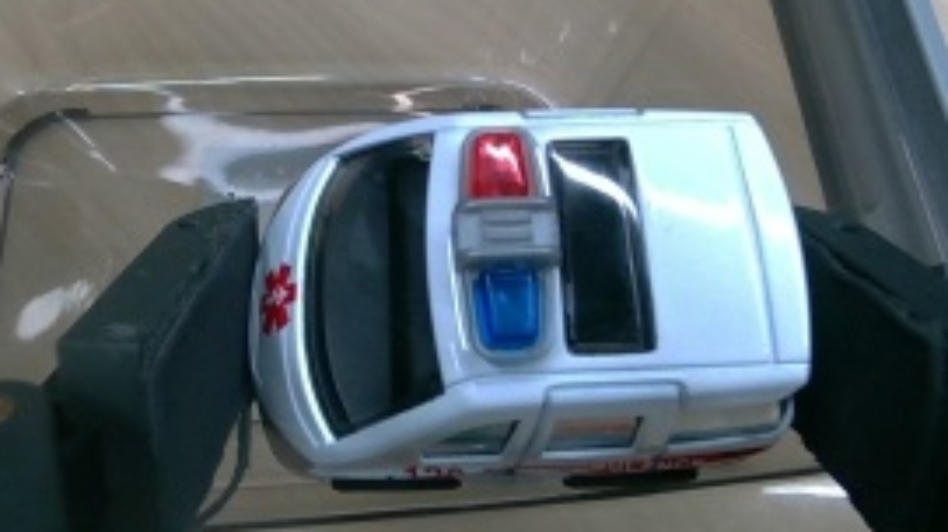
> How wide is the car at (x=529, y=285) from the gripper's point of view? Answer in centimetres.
3.8
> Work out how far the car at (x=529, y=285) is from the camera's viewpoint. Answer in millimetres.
72
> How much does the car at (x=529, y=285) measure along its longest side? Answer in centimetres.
5.8
